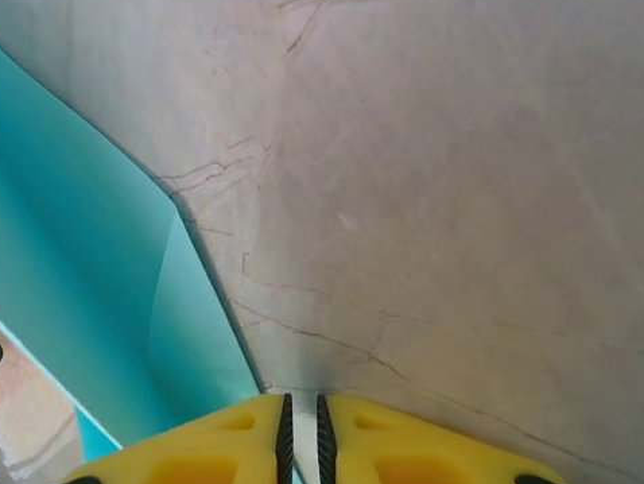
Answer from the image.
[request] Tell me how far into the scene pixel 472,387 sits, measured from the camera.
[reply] Depth: 7.3 cm.
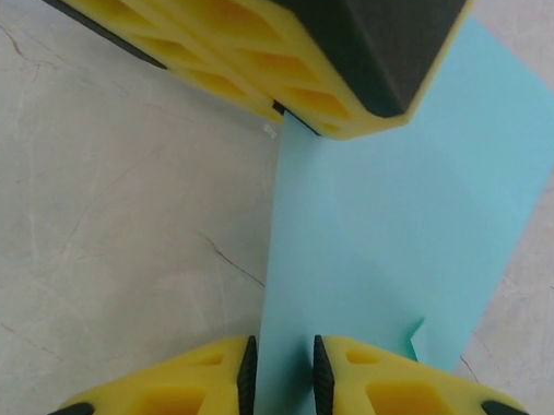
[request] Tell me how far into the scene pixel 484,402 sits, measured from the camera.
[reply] Depth: 6.2 cm.
